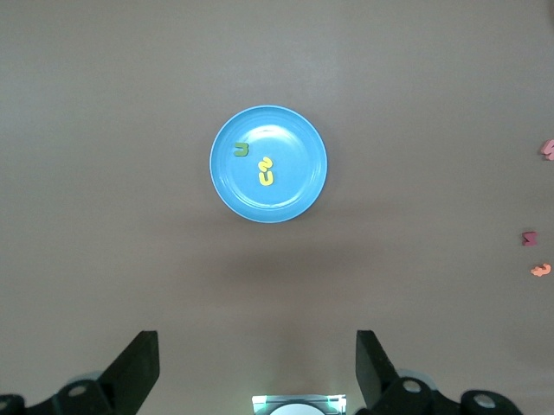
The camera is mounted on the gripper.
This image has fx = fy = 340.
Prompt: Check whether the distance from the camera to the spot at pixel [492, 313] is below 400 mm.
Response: No

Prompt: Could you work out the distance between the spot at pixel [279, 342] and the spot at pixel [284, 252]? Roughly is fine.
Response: roughly 190 mm

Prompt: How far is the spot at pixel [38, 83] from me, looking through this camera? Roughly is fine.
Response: 574 mm or so.

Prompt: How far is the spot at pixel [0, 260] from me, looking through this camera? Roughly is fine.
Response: 649 mm from the camera.

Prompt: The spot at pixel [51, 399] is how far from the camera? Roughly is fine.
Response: That's 102 mm.

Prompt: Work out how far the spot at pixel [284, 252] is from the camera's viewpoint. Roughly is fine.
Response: Its depth is about 625 mm.

